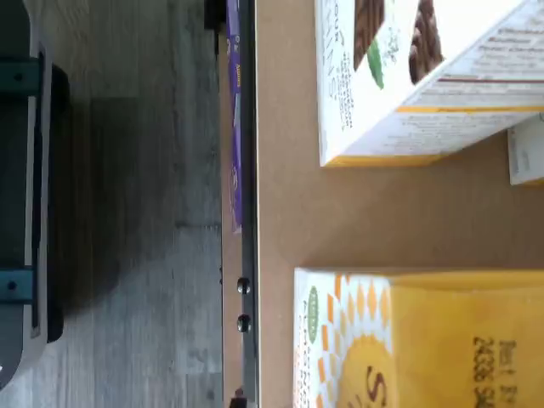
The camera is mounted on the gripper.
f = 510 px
How far away from the viewer does the shelf board at (365, 212) sit? Answer in millimetres. Reply in plain English.
I'd say 241 mm.
Farther one, the spot at (53, 388) or the spot at (36, 42)? Reply in plain English.
The spot at (53, 388).
From where this photo was taken, how far away is the spot at (218, 371)? Answer in millimetres. Reply in plain English.
It's about 923 mm away.
Can you tell how far the spot at (132, 327) is from the camera? Answer in millimetres. Reply in plain English.
I'd estimate 910 mm.
